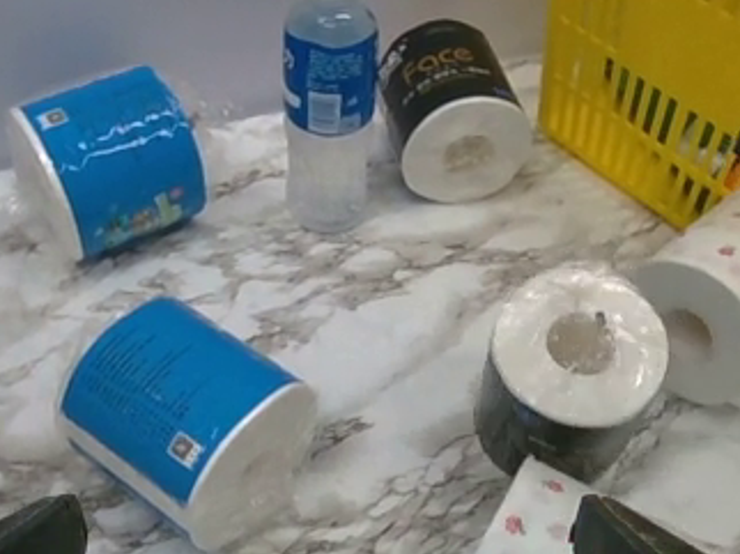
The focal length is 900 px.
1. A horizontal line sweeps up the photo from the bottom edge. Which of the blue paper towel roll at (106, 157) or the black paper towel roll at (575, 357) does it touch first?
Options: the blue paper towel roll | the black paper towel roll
the black paper towel roll
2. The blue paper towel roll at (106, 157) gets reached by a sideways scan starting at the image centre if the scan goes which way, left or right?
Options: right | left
left
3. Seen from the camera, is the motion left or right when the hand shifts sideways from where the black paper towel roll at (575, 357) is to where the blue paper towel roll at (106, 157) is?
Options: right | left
left
